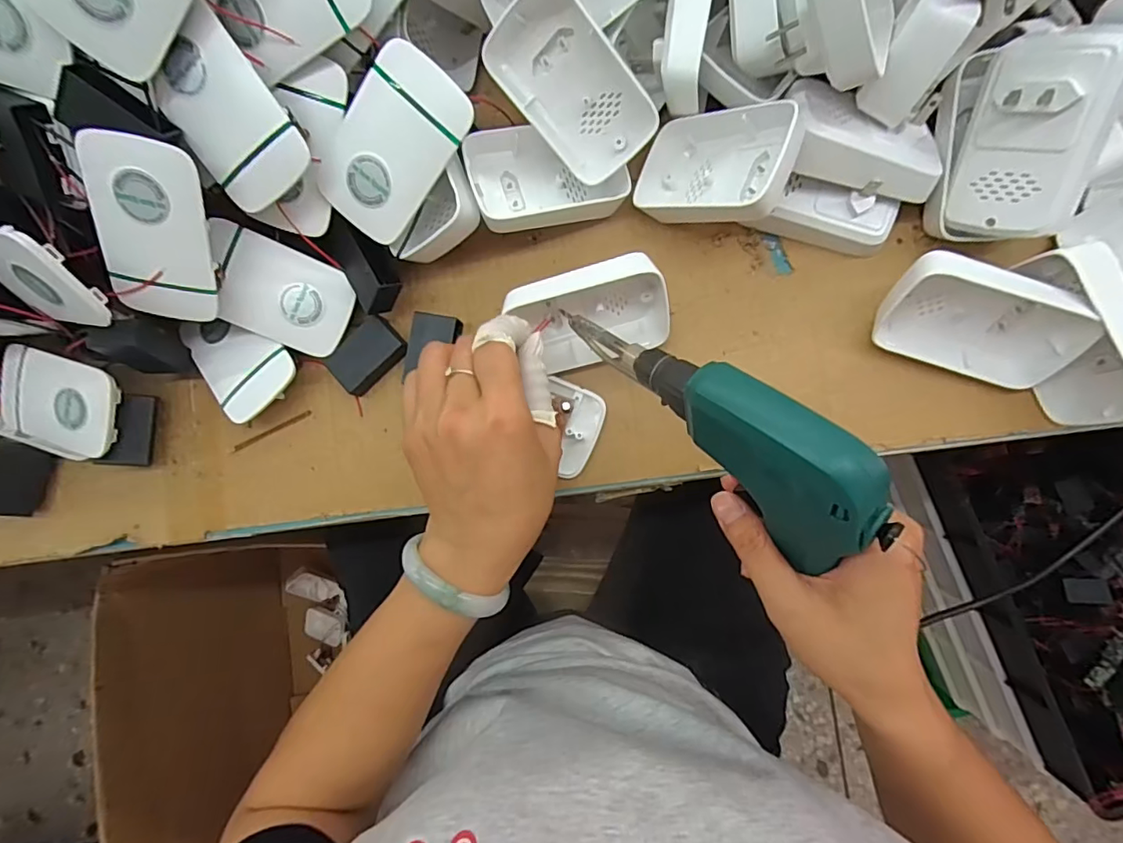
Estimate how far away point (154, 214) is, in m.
0.292
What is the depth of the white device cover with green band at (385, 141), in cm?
30.0
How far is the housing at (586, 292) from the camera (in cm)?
32.7
